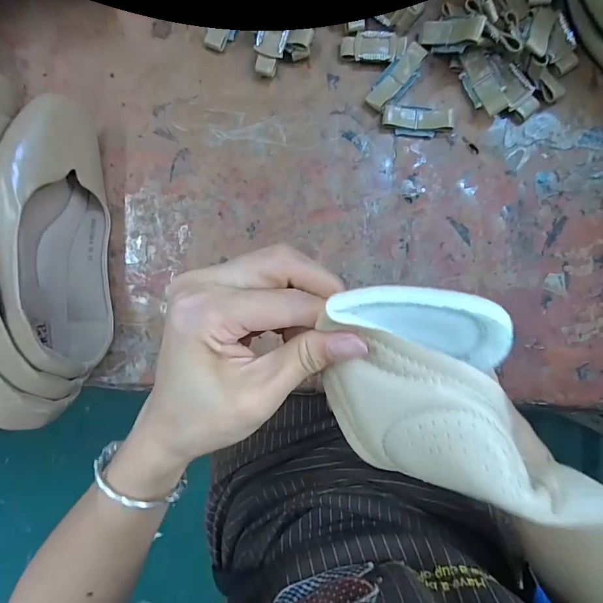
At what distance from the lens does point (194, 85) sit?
37.5 cm

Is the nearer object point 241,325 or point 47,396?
point 241,325

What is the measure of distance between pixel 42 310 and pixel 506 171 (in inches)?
17.86

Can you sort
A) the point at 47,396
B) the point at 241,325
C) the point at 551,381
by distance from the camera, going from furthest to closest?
the point at 551,381 > the point at 47,396 > the point at 241,325

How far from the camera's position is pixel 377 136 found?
0.366m

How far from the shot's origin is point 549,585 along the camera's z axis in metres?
0.277

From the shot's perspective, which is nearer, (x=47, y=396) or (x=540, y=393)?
(x=47, y=396)

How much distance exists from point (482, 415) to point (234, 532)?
34.0 centimetres

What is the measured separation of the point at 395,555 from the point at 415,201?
0.304m

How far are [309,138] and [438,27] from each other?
15.5cm

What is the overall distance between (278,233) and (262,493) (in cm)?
26.4

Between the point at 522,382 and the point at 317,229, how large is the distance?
247 millimetres

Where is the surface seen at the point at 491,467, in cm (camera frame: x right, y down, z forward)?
(7.3, 6.4, 14.3)

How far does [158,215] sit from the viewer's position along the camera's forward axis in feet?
1.229

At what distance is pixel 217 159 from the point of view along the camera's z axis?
1.217 feet

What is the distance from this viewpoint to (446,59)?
0.360 metres

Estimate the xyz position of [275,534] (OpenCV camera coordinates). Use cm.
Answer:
(-2.4, 21.6, 34.5)

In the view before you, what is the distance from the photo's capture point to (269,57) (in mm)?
355

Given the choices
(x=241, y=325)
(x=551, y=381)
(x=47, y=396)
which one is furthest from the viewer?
(x=551, y=381)

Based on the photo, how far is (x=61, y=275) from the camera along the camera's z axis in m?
0.350

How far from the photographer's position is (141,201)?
0.373 metres

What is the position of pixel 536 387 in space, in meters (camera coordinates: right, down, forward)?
(0.224, 0.082, 0.356)

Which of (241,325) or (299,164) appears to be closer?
(241,325)
